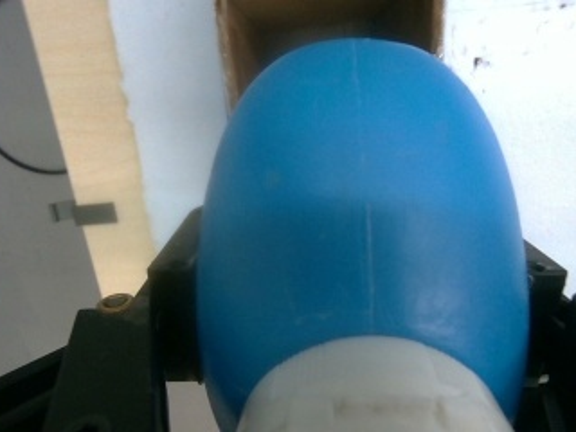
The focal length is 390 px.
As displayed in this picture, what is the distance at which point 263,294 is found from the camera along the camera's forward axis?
62 mm

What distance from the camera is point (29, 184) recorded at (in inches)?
42.32

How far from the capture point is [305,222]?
62mm

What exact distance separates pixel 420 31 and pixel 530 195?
239mm

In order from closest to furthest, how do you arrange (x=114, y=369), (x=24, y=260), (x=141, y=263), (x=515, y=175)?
(x=114, y=369) < (x=515, y=175) < (x=141, y=263) < (x=24, y=260)

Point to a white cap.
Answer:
(366, 396)

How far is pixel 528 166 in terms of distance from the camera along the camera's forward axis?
1.128ft

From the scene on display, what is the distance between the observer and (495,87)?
0.326m

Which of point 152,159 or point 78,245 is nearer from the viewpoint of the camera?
point 152,159

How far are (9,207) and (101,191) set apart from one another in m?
0.920

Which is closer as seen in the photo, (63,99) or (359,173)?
(359,173)

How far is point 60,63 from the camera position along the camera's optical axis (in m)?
0.358

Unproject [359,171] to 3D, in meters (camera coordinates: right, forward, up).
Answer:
(0.011, 0.062, 0.007)

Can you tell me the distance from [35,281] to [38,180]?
311mm

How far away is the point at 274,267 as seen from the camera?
62 mm

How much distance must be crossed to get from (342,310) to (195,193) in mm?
329

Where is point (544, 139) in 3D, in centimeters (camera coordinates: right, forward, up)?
(22.6, 33.6, 6.7)

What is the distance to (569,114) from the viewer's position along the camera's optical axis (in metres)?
0.329
